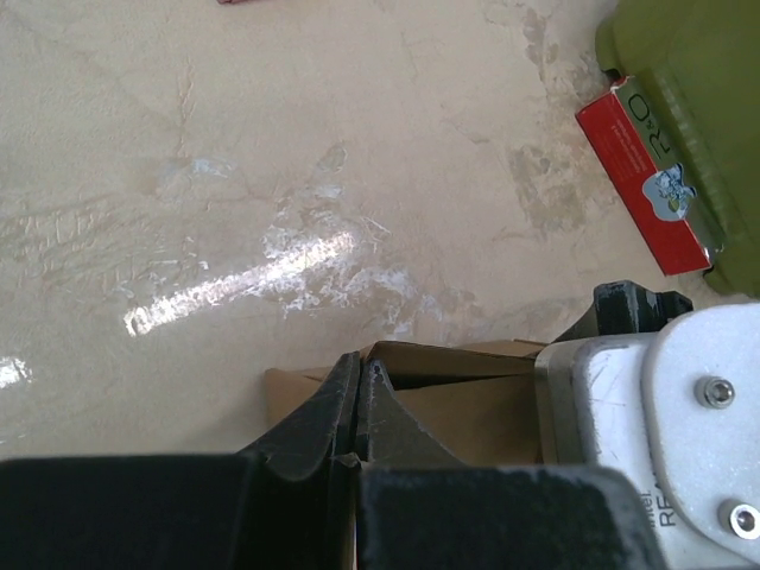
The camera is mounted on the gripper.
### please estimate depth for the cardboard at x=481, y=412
The cardboard at x=481, y=412 sits 20.1 cm from the camera.

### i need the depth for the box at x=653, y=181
Relative to the camera, the box at x=653, y=181 sits at a depth of 41.4 cm.

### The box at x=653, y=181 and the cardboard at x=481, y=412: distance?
distance from the box at x=653, y=181 to the cardboard at x=481, y=412 is roughly 32.8 cm

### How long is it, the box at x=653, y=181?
Judging from the image, the box at x=653, y=181 is about 18.4 cm long.

